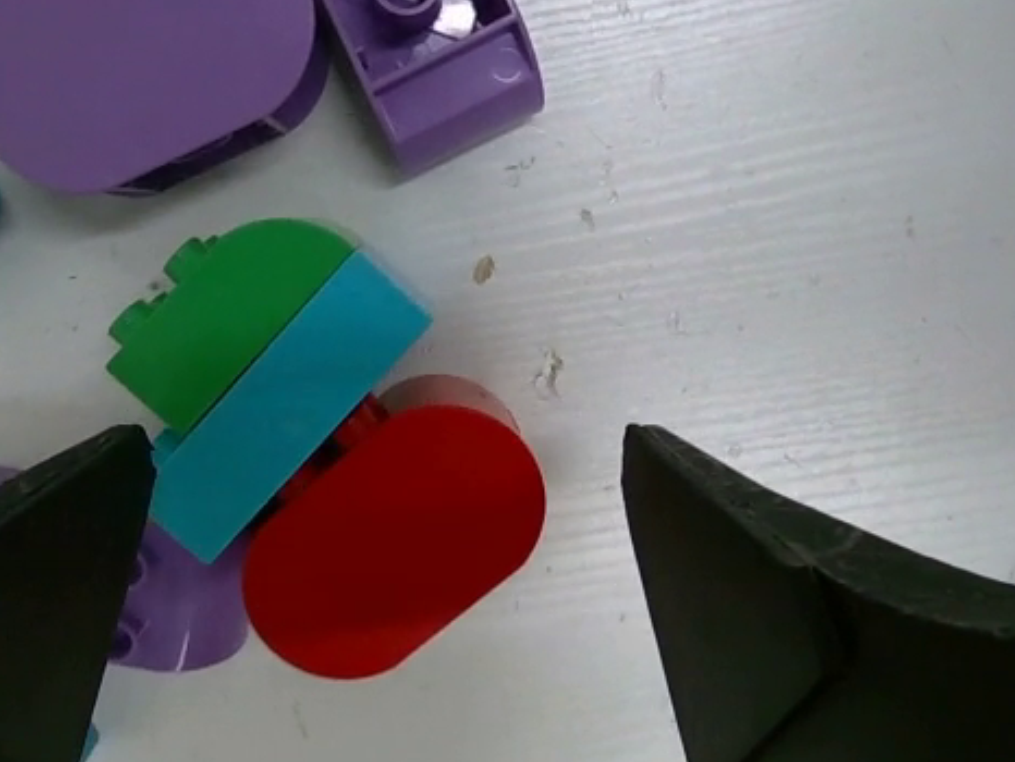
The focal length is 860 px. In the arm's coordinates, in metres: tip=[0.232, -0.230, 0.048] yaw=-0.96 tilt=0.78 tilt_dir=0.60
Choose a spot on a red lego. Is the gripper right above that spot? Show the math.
Red lego: at (404, 547)
Going straight down, the gripper lands at: (381, 435)
Offset right in the image ≈ 0.004 m
Offset up in the image ≈ -0.022 m
Image right, in the arm's axes = (cos(yaw), sin(yaw)) = (cos(-0.96), sin(-0.96)) = (0.574, -0.819)
Image up, in the arm's axes = (-sin(yaw), cos(yaw)) = (0.819, 0.574)
Move = offset right × image right + offset up × image up = 0.004 × (0.574, -0.819) + (-0.022) × (0.819, 0.574) = (-0.016, -0.016) m
Target = tip + move = (0.232, -0.230) + (-0.016, -0.016) = (0.216, -0.246) m
Distance to move = √((-0.016)² + (-0.016)²) = 0.023 m
Lined up (within 0.02 m)? 0.023 ≥ 0.02, so no
